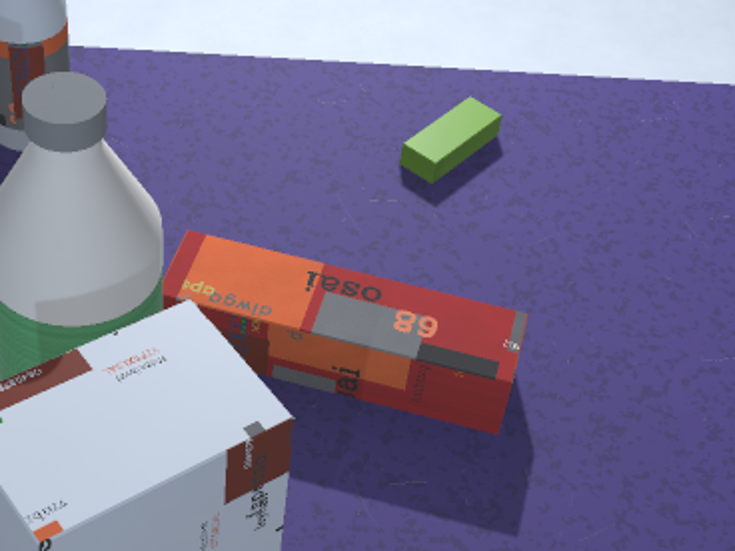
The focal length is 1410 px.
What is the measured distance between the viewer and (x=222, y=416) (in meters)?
0.469

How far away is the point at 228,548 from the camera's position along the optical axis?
0.501 meters

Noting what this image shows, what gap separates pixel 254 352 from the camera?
689 millimetres

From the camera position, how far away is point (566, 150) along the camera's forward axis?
851mm

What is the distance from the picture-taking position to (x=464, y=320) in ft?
2.253

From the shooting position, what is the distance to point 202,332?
494 mm

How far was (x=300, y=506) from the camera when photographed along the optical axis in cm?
64.7

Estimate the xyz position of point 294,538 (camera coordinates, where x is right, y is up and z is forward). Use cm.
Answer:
(-3.3, -11.9, 63.4)

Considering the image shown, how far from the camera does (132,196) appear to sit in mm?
540

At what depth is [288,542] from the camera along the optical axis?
0.632m
